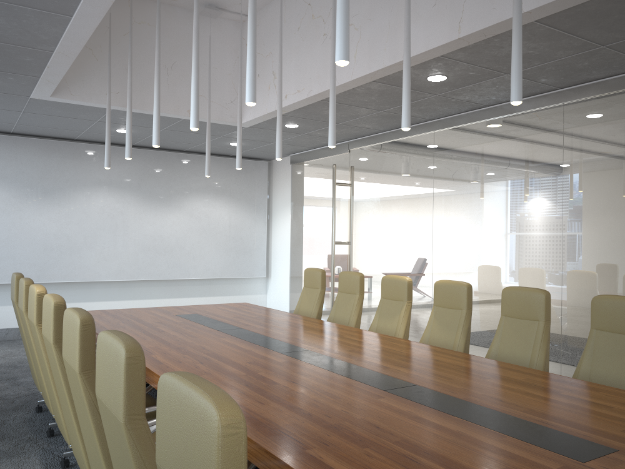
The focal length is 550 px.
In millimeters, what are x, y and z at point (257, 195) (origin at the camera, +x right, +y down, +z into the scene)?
(-1172, -828, 11741)

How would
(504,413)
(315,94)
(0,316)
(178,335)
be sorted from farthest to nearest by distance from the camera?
(0,316) > (315,94) > (178,335) > (504,413)

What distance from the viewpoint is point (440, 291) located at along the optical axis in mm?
5333

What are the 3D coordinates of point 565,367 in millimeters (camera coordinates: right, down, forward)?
(2805, 1470, 6146)

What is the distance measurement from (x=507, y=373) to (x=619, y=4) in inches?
109

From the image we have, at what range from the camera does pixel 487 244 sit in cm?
708

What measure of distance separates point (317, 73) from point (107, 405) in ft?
17.2

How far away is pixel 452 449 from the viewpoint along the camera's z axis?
91.3 inches

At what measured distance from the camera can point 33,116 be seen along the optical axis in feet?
26.3

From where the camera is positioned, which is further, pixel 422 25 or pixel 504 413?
pixel 422 25

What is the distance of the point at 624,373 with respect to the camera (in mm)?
3794

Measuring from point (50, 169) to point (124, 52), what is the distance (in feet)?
10.8

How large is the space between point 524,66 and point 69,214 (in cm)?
778

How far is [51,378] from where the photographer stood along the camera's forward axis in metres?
3.88

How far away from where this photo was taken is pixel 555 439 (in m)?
2.46

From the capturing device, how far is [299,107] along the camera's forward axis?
722cm

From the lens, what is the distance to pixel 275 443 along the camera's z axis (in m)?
2.36

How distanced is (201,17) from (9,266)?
5.19 meters

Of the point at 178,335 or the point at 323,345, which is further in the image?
the point at 178,335

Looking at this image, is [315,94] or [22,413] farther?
[315,94]

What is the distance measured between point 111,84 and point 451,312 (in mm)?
5181

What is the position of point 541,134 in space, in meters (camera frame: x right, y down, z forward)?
(2.66, -1.17, 6.46)

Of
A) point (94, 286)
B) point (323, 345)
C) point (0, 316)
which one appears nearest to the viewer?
point (323, 345)
